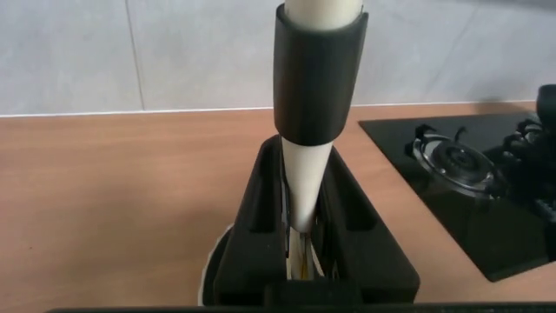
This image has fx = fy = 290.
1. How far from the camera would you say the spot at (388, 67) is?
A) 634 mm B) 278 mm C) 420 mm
A
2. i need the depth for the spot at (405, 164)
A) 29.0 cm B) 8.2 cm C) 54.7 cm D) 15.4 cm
C
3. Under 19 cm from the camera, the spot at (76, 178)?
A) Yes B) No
B
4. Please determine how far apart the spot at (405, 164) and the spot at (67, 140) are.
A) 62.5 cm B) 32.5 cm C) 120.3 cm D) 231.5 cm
A
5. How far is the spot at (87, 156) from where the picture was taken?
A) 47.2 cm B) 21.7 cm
A
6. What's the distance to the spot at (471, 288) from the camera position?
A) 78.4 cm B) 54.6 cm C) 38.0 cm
C
